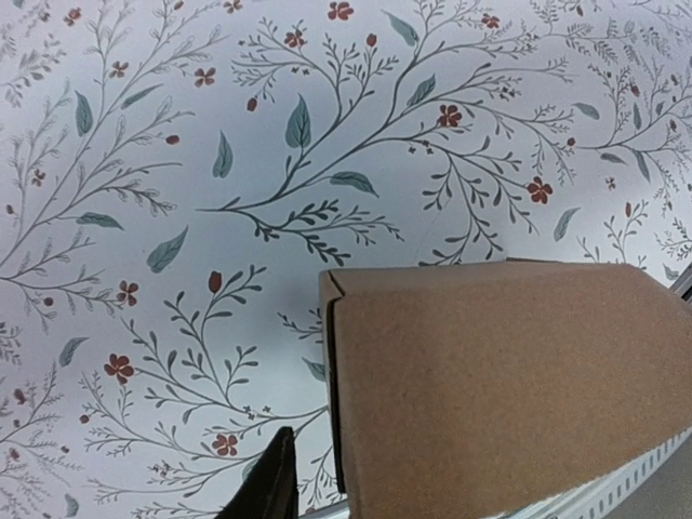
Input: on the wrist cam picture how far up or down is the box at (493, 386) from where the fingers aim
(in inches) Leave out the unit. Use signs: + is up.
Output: 1.2
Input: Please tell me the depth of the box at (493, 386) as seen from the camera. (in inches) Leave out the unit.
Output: 2.8
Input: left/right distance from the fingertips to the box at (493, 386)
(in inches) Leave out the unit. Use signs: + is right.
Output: 1.3
